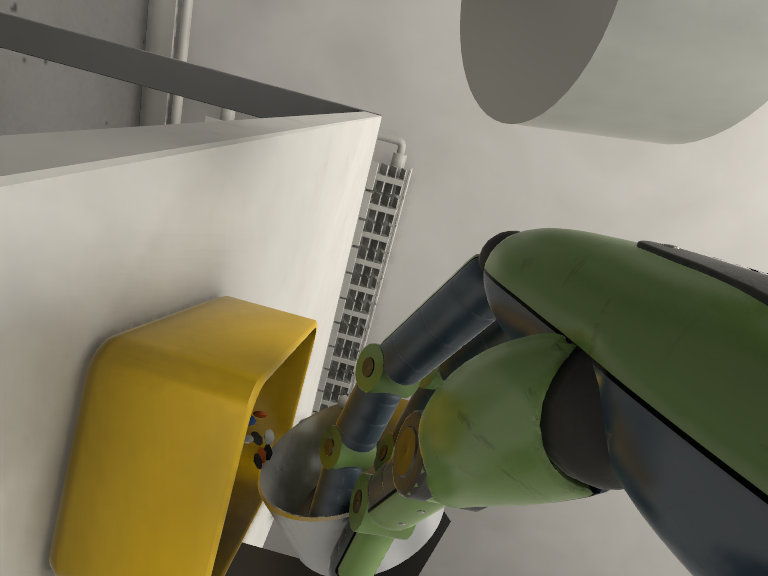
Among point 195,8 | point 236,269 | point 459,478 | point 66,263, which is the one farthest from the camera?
point 195,8

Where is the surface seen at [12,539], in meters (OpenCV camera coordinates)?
(-0.099, 0.067, 0.136)

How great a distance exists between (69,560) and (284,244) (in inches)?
9.22

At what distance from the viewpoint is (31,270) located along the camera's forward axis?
11.5 cm

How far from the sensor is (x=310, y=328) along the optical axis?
22.8 centimetres

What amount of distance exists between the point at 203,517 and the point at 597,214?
58.23 inches

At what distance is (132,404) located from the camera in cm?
14.6

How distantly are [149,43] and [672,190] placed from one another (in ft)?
4.895

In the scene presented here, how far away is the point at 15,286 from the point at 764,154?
1.684 metres

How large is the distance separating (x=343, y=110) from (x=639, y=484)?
76.4cm

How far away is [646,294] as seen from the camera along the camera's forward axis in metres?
0.074

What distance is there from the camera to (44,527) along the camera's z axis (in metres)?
0.150

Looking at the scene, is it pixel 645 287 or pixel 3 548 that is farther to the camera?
pixel 3 548

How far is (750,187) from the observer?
1.381 meters

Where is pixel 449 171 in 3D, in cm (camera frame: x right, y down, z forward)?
(18.5, -33.0, 144.8)

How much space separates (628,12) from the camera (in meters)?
0.136

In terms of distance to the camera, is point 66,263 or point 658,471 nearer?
point 658,471

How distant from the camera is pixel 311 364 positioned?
726 mm

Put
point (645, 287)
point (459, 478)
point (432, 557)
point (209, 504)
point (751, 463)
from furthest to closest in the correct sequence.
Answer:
point (432, 557), point (209, 504), point (459, 478), point (645, 287), point (751, 463)

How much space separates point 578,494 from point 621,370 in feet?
0.084

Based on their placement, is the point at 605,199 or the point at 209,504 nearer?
the point at 209,504

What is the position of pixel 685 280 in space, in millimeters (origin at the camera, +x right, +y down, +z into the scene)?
(43, -1, 74)

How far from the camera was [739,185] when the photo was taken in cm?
138.2
